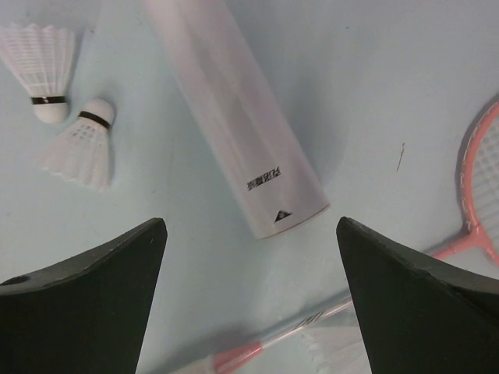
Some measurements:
<question>How far forward of the tool tip is the white shuttlecock at pixel x=37, y=54, along the tool axis?
[1] 29.4cm
[2] 8.7cm
[3] 4.7cm
[4] 16.0cm</question>
<answer>[4] 16.0cm</answer>
<question>How far do I need to slide sideways to line up with the white shuttlecock at pixel x=37, y=54?
[1] left 17.5cm
[2] right 17.5cm</question>
<answer>[1] left 17.5cm</answer>
